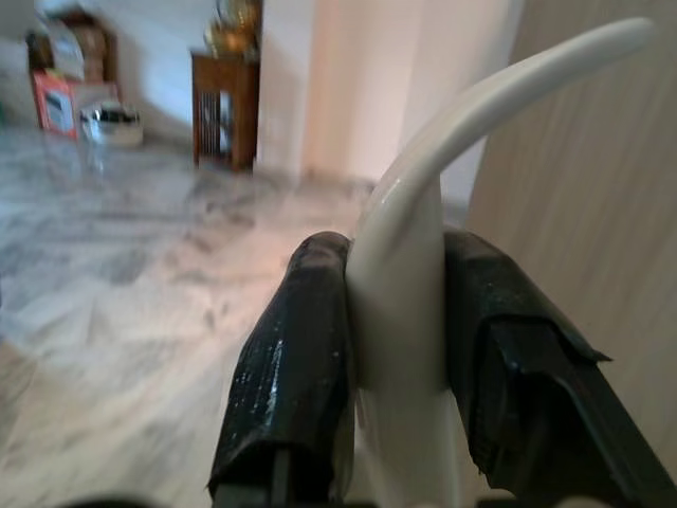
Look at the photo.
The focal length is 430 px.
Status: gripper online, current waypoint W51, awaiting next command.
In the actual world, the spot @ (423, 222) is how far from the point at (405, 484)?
around 5.8 centimetres
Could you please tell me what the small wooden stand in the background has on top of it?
A shiny gold-coloured object is on top of the wooden stand.
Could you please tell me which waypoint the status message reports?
W51
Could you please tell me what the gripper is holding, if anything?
A curved, glossy off-white object
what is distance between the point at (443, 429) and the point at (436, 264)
around 3.6 centimetres
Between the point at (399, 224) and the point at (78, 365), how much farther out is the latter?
around 105.4 centimetres
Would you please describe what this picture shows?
Two black gripper fingers hold a curved off-white object in a room with a shiny marbled floor, with a wooden stand and some boxes in the background.
